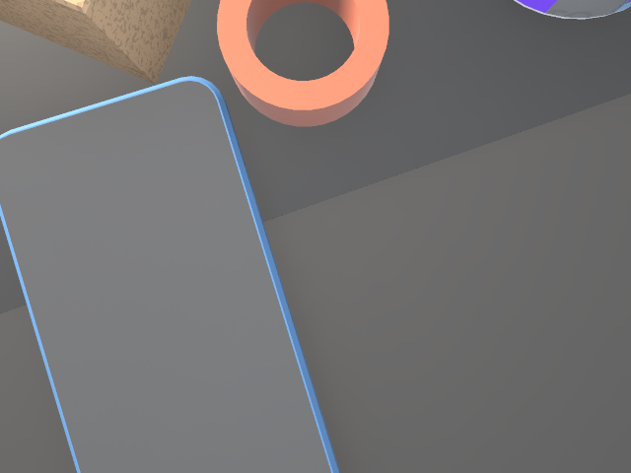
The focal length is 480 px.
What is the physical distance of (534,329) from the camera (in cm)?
15.4

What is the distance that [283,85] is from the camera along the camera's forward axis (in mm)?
136

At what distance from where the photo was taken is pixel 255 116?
0.507ft

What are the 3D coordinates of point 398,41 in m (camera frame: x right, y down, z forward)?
(0.027, -0.062, 0.155)

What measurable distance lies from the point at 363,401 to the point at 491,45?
0.397ft

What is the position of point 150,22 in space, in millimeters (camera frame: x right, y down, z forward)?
(-46, -60, 135)

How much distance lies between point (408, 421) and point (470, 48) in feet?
0.396

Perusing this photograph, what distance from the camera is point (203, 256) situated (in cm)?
14.6

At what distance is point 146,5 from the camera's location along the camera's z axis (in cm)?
13.0

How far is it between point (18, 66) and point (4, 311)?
0.257 feet

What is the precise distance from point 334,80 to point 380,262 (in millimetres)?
58

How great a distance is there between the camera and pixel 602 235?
155 millimetres

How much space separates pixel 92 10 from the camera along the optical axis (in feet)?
0.356

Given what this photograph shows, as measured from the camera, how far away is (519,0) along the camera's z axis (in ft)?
0.491
